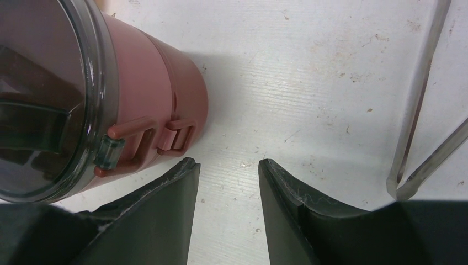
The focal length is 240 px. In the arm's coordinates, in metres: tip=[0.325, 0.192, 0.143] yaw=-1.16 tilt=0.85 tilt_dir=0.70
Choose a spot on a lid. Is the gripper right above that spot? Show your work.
Lid: pixel (56, 96)
Going straight down, the gripper lands at: (266, 140)
Error right in the picture ≈ -0.074 m
Error up in the picture ≈ 0.038 m
Picture right, in the arm's axes = (cos(yaw), sin(yaw)) = (cos(-1.16), sin(-1.16)) = (0.399, -0.917)
Picture up, in the arm's axes = (-sin(yaw), cos(yaw)) = (0.917, 0.399)
Move = error right · picture right + error up · picture up = -0.074 · (0.399, -0.917) + 0.038 · (0.917, 0.399) = (0.005, 0.083) m
Goal = tip + move = (0.325, 0.192) + (0.005, 0.083) = (0.330, 0.275) m
Length of the move = √(0.005² + 0.083²) = 0.083 m
Lined up (within 0.02 m)? 0.083 ≥ 0.02, so no
